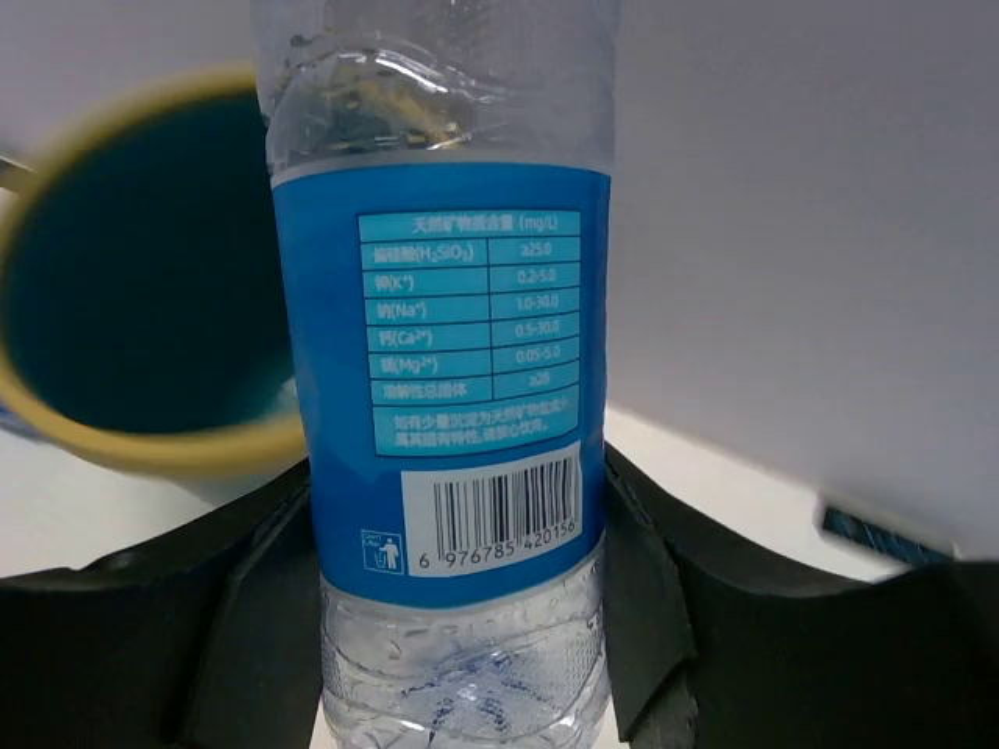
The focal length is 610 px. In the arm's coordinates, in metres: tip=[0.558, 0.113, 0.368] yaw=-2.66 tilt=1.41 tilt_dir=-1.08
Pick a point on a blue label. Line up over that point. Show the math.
Blue label: pixel (445, 289)
Where the gripper would land: (474, 451)
Error right in the image ≈ 0.000 m
Error up in the image ≈ -0.008 m, ignoring height (the point only appears above the landing spot because of the viewpoint)
Image right, in the arm's axes = (cos(yaw), sin(yaw)) = (cos(-2.66), sin(-2.66)) = (-0.886, -0.463)
Image up, in the arm's axes = (-sin(yaw), cos(yaw)) = (0.463, -0.886)
Move = error right × image right + error up × image up = 0.000 × (-0.886, -0.463) + (-0.008) × (0.463, -0.886) = (-0.004, 0.007) m
Goal = tip + move = (0.558, 0.113) + (-0.004, 0.007) = (0.554, 0.120) m
Distance to move = √((-0.004)² + 0.007²) = 0.008 m
Already lined up (within 0.02 m)? 0.008 < 0.02, so yes
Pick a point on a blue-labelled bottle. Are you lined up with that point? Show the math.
Blue-labelled bottle: pixel (442, 128)
Where the gripper would land: (474, 451)
Error right in the image ≈ 0.000 m
Error up in the image ≈ 0.010 m
Image right, in the arm's axes = (cos(yaw), sin(yaw)) = (cos(-2.66), sin(-2.66)) = (-0.886, -0.463)
Image up, in the arm's axes = (-sin(yaw), cos(yaw)) = (0.463, -0.886)
Move = error right × image right + error up × image up = 0.000 × (-0.886, -0.463) + 0.010 × (0.463, -0.886) = (0.005, -0.009) m
Goal = tip + move = (0.558, 0.113) + (0.005, -0.009) = (0.563, 0.104) m
Distance to move = √(0.005² + (-0.009)²) = 0.010 m
Lined up (within 0.02 m)? 0.010 < 0.02, so yes
